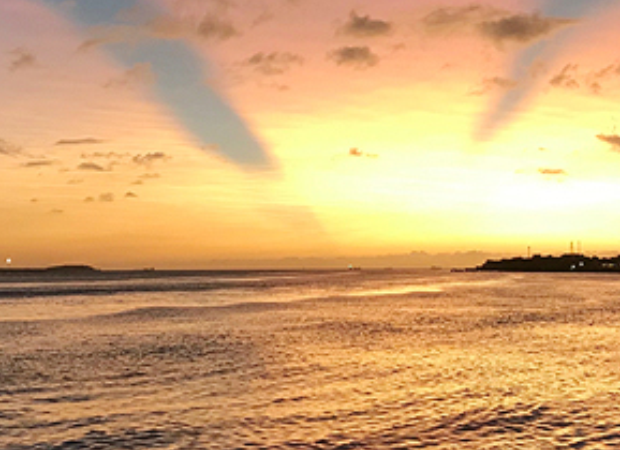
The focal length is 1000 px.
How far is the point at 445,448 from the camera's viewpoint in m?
33.2

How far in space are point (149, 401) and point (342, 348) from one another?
30.9m

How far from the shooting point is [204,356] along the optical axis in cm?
6832

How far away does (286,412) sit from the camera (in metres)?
41.8

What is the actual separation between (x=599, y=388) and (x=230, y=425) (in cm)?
1955

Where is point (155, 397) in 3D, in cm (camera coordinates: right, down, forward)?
(-687, 772, 4719)

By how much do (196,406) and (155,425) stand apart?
212 inches

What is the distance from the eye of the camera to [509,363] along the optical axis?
6272 cm

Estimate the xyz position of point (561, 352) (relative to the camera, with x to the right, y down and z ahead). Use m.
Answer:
(17.71, 8.97, 70.15)

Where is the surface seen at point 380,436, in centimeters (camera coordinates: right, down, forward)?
(256, 737, 3594)

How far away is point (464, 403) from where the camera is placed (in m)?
44.1

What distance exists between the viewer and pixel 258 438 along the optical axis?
1406 inches

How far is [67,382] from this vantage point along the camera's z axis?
5371cm

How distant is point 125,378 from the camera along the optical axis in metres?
55.4

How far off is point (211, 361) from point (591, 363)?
78.1ft

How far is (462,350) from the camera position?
73.1m

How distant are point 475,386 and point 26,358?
32603 millimetres

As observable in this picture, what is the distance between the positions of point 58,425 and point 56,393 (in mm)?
10433
